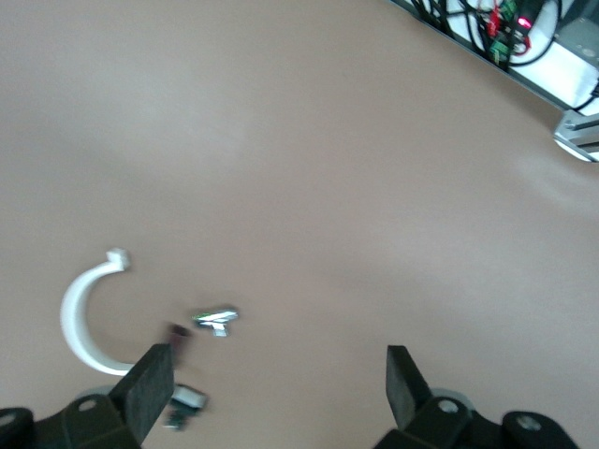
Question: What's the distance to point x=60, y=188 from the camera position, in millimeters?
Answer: 513 mm

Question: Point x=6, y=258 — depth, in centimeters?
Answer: 52.0 cm

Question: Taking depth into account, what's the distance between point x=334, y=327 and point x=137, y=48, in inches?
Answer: 19.1 in

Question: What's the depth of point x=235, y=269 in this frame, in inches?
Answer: 20.7 in

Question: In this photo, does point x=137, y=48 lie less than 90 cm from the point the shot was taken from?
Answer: yep

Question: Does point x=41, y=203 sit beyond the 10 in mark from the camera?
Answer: yep

